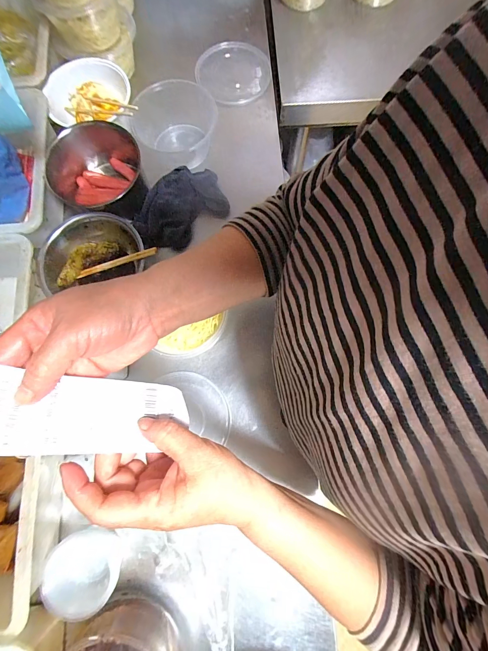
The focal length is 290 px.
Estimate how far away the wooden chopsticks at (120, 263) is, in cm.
52.4
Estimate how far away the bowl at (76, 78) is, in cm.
57.9
